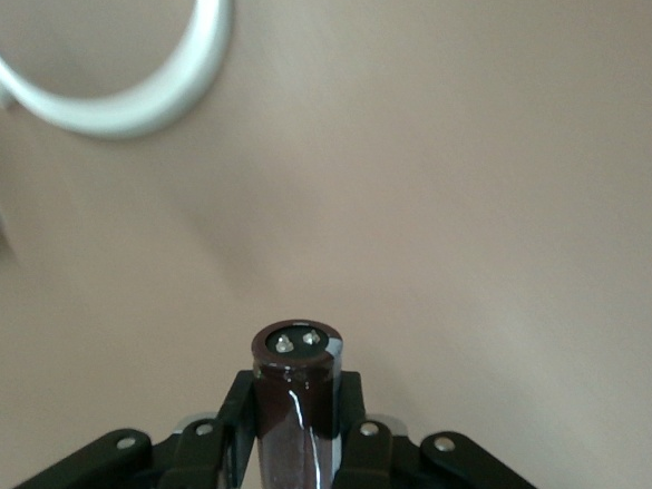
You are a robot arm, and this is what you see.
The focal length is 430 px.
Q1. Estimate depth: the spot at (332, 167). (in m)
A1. That's 0.276 metres.

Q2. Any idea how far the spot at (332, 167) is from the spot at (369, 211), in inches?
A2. Roughly 1.4 inches.

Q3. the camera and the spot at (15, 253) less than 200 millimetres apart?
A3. no

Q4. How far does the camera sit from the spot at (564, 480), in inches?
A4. Roughly 11.3 inches from the viewpoint.

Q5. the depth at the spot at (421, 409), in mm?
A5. Somewhere near 290 millimetres.

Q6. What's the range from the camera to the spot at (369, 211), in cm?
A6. Around 27.7 centimetres.

